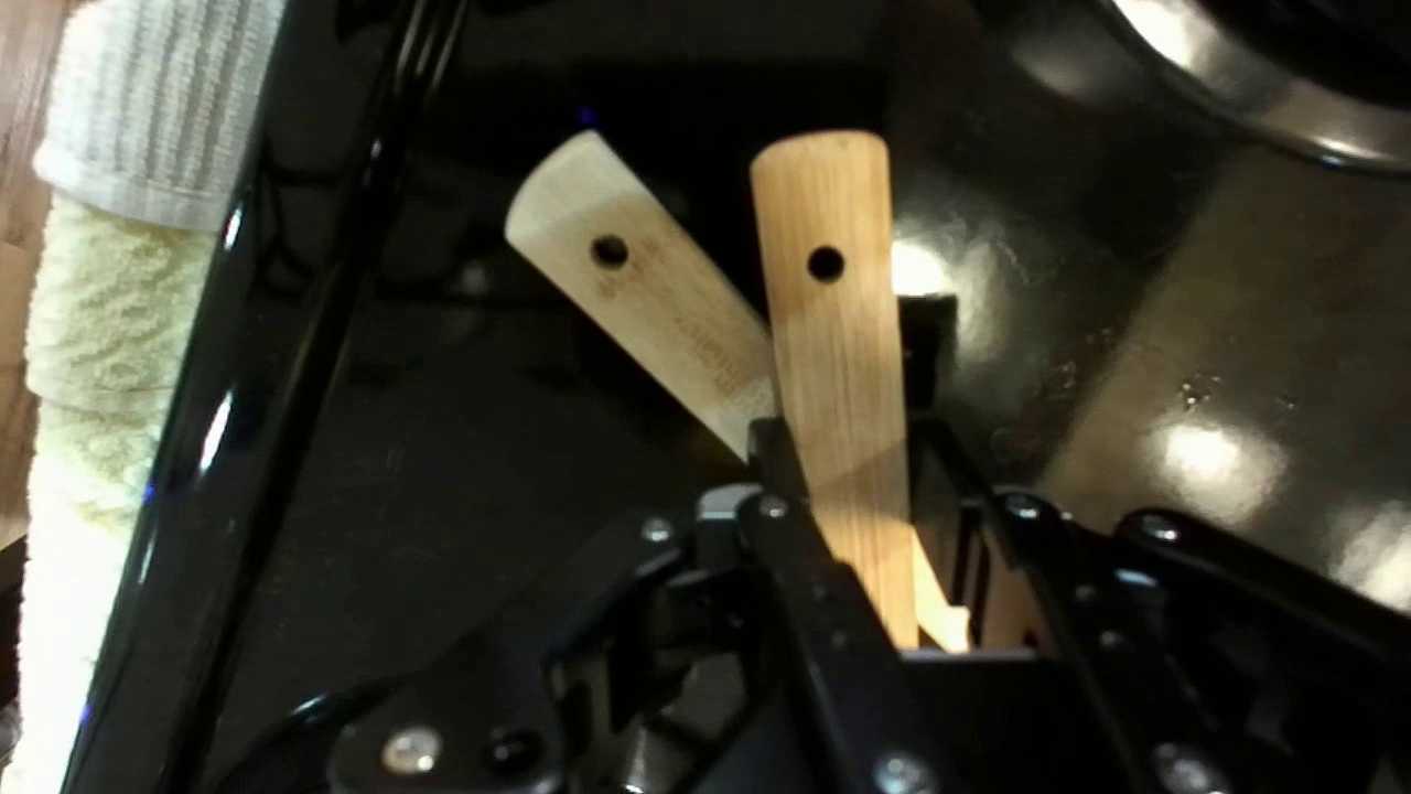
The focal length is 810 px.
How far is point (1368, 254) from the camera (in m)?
0.180
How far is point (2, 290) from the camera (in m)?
1.048
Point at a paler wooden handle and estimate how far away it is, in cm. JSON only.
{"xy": [650, 298], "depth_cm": 16.1}
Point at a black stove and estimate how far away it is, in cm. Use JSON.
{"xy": [529, 441], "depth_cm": 18.5}
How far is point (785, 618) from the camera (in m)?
0.094
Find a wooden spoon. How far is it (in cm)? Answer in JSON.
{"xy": [830, 199], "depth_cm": 14.8}
